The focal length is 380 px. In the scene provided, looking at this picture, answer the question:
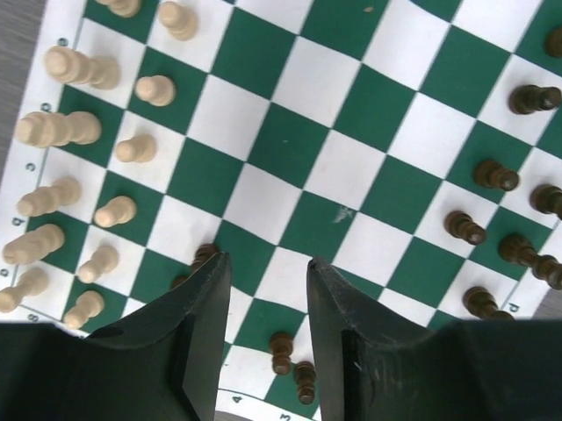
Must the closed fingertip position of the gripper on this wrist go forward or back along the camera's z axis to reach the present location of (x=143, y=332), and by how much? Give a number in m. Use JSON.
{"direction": "back", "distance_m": 0.078}

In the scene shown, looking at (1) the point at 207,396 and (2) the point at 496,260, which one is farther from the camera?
(2) the point at 496,260

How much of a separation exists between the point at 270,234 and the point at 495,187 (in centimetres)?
12.6

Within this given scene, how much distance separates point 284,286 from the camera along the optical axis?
0.238 m

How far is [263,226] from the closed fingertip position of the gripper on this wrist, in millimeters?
80

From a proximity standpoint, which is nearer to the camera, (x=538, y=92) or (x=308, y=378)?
(x=538, y=92)

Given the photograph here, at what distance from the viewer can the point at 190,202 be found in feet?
0.742

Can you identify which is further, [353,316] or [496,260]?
[496,260]

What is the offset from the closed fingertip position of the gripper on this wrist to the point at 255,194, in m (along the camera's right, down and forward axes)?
(-0.009, -0.029, 0.075)

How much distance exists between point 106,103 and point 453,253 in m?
0.222

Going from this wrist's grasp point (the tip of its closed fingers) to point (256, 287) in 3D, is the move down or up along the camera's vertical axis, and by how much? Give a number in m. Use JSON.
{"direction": "down", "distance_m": 0.028}

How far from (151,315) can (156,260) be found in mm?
160

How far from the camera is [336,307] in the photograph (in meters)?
0.088

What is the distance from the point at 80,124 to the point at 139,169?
4.0cm

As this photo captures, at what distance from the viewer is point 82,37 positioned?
204 millimetres

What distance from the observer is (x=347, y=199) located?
0.735 feet

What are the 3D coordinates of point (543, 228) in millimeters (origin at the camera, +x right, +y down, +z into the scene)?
(156, 11, 226)

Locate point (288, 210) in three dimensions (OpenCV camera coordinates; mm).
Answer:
(4, 0, 226)

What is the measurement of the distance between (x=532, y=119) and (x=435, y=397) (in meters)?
0.223

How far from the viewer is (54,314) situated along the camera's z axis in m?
0.246

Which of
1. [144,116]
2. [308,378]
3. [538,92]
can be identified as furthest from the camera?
[308,378]

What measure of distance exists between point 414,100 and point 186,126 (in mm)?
128

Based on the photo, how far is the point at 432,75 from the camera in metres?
0.206

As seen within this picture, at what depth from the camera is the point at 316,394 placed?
0.252 meters

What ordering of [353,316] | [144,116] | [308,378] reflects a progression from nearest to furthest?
[353,316] → [144,116] → [308,378]

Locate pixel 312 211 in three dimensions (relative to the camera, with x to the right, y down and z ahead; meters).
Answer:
(0.018, 0.001, 0.226)

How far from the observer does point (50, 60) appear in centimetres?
16.4
